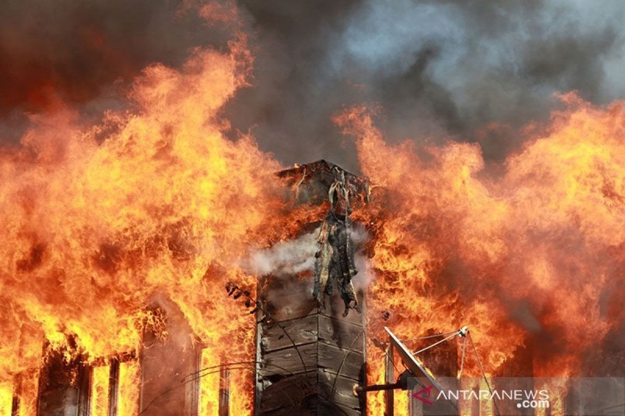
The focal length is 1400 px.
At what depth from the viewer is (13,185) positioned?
23406 mm

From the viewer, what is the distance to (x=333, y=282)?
21266 millimetres

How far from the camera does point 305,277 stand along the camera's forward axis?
21.4 meters

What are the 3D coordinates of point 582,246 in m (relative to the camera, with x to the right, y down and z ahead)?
(4.26, 0.60, 22.12)

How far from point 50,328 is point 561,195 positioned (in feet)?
28.5

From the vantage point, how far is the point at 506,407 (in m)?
21.8

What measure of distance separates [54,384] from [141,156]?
4.34 metres

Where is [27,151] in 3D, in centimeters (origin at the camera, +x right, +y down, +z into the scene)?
(-484, -96, 2384)

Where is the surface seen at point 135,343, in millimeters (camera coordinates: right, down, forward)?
(-2829, 2171, 22453)

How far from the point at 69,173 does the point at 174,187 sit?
194 cm

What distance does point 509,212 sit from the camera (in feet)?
72.8

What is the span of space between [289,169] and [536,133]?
4.42m

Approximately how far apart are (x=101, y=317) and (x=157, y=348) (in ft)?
3.73

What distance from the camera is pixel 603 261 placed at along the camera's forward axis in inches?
872

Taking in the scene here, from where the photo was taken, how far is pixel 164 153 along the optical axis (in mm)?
22062

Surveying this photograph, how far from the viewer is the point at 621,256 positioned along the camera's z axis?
72.8 ft

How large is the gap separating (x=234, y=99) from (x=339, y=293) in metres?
4.93

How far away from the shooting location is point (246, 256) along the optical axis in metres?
21.8
